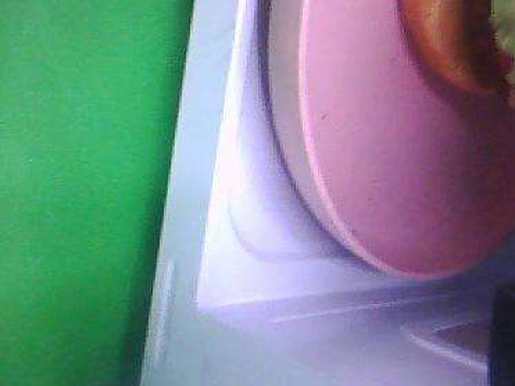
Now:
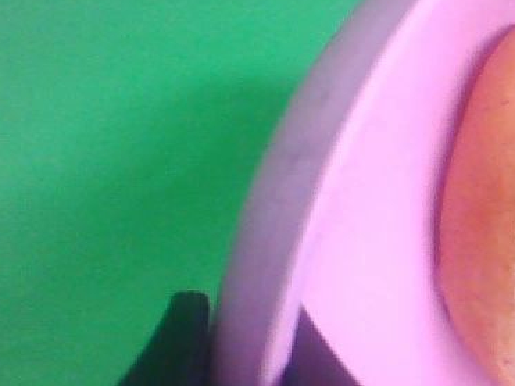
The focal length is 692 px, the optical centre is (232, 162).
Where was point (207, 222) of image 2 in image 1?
out of view
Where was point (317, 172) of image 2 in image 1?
moved
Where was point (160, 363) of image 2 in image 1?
on the gripper
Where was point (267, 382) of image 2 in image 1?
moved
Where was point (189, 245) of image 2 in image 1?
out of view
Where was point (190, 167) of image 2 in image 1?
out of view
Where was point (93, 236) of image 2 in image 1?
out of view
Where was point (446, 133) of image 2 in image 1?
out of view
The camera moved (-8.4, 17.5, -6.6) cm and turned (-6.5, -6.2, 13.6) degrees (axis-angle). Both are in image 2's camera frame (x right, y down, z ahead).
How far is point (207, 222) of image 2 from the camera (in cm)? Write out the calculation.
In image 1: out of view, so can't triangulate
Depth by eye ≈ 30.8 cm
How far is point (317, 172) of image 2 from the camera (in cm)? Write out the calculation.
In image 1: it moved, so can't triangulate
Depth by eye ≈ 9.2 cm
